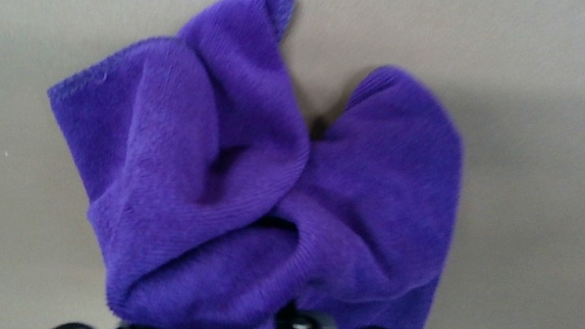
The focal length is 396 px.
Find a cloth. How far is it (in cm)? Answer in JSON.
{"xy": [259, 191], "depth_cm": 13.4}
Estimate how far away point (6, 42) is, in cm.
17.8
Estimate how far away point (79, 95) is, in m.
0.15
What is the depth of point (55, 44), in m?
0.17
